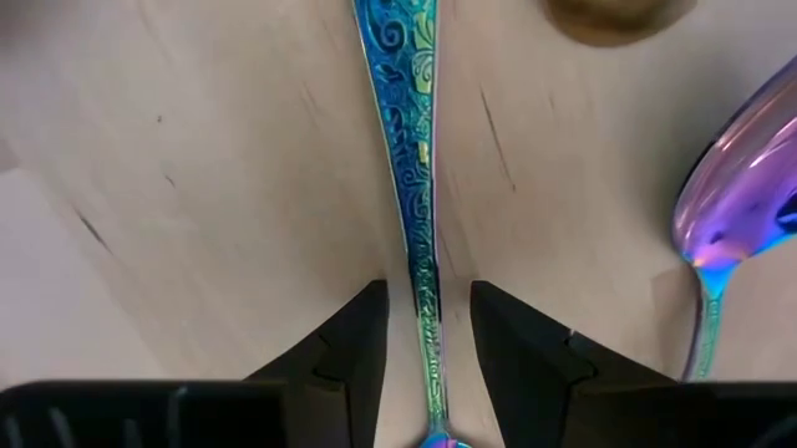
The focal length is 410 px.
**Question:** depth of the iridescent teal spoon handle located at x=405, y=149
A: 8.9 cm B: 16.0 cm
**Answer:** A

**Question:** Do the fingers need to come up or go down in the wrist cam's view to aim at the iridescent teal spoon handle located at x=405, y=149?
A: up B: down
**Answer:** A

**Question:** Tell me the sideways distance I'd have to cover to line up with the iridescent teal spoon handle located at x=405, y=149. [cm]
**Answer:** left: 0.9 cm

